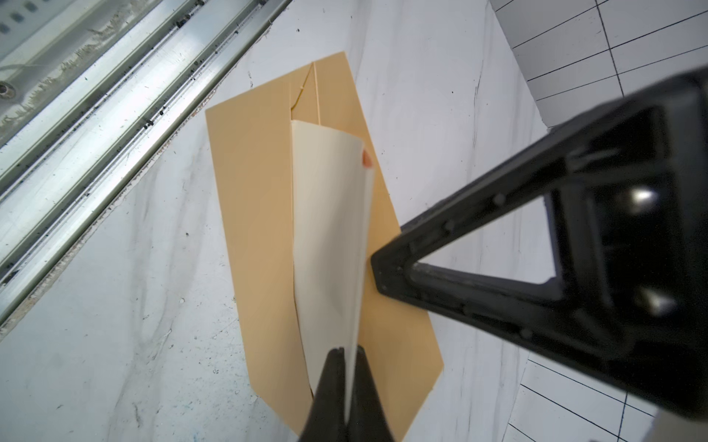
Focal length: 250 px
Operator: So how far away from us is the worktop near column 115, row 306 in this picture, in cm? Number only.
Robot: 18.9
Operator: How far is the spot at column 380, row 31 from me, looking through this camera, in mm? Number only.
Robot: 315
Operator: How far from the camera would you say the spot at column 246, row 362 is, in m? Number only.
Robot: 0.200
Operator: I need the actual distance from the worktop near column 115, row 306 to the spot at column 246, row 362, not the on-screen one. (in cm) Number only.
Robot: 10.7
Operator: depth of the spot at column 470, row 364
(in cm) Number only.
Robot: 43.6
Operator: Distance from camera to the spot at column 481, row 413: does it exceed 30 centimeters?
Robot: Yes
